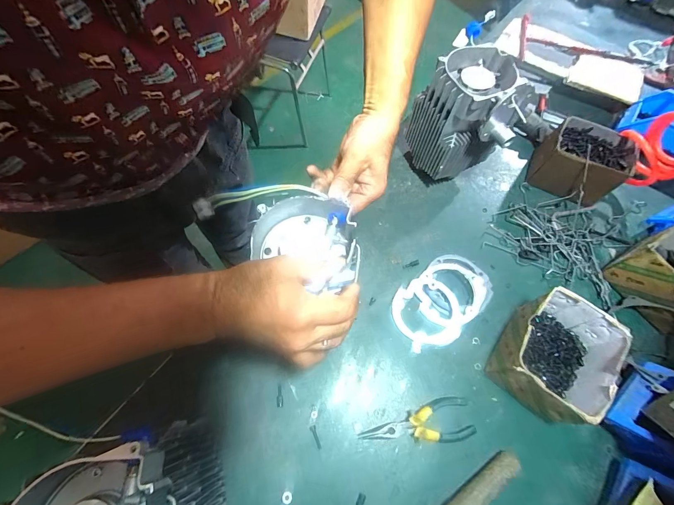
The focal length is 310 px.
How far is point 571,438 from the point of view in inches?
17.73

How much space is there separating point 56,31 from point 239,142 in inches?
18.85

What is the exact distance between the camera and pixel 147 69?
177mm

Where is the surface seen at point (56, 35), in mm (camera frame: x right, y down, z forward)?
(-123, -95, 138)

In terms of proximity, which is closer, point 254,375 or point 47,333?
point 47,333

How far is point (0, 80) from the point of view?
0.142 meters

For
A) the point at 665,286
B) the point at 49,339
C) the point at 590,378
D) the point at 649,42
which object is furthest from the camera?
the point at 649,42

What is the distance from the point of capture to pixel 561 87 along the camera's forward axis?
0.738 meters

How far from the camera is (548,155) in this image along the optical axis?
1.974 feet

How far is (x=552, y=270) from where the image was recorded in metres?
0.559

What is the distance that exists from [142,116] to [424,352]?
459mm

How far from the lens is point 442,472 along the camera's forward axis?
42.8 centimetres

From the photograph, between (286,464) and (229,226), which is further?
(229,226)

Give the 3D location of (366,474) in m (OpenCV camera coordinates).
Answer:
(0.039, 0.295, 0.418)

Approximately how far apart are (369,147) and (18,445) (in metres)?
1.463

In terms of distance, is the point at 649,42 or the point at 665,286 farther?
the point at 649,42

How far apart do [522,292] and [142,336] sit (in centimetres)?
55.7

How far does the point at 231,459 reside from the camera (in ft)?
1.369

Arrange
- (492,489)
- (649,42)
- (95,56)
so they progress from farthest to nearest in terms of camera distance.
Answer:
(649,42) > (492,489) > (95,56)

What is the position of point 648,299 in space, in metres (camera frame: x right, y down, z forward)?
(0.502, 0.076, 0.507)

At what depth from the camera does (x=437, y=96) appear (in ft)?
1.621

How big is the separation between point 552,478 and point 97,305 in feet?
1.883

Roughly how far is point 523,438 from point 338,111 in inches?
67.96
